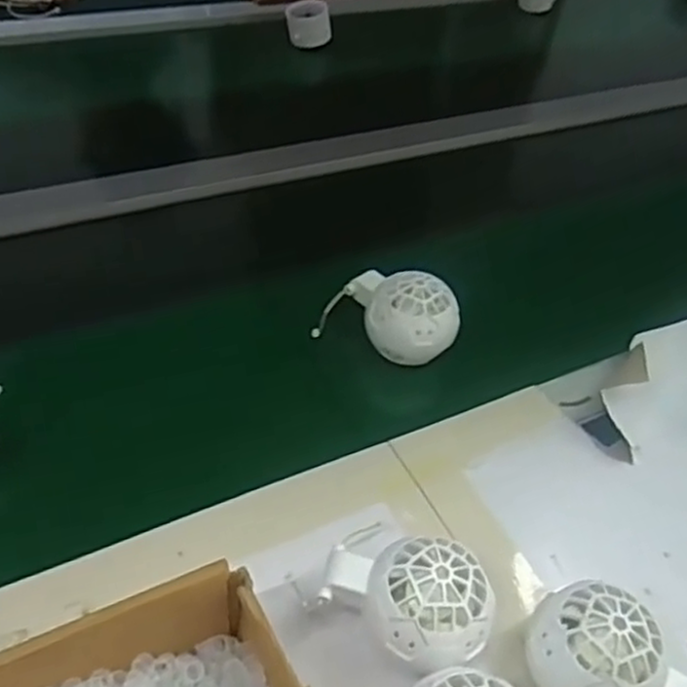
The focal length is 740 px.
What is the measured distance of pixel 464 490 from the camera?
435mm

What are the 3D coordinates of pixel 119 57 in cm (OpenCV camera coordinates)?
(-36.1, -46.2, 119.4)

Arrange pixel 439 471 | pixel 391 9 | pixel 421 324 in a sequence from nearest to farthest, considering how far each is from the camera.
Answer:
pixel 439 471 < pixel 421 324 < pixel 391 9

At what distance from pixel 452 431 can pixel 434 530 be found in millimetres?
71

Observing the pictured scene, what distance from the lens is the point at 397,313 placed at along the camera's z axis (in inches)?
19.30

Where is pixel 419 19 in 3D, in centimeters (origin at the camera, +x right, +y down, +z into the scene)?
(10.7, -45.3, 102.7)

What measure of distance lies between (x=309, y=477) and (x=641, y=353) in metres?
0.237

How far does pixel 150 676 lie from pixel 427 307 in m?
0.274

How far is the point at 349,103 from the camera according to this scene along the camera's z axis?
109.5 cm

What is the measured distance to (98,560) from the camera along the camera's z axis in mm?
382

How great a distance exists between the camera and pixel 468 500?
0.431 meters

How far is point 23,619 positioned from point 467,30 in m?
0.977

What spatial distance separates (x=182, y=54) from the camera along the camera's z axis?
1.221 meters

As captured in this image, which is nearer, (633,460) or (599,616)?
(599,616)

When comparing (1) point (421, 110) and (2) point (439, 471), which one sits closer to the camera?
(2) point (439, 471)

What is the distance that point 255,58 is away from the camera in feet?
3.491

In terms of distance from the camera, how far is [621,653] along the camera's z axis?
324 millimetres

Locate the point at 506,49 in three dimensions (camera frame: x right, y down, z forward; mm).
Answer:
(240, -434, 1077)

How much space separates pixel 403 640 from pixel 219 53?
3.220ft

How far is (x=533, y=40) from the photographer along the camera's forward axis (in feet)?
3.543

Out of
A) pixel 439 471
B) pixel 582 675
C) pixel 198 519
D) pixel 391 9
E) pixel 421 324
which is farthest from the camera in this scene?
pixel 391 9

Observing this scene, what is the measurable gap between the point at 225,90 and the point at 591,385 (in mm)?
839

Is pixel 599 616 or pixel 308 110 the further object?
pixel 308 110
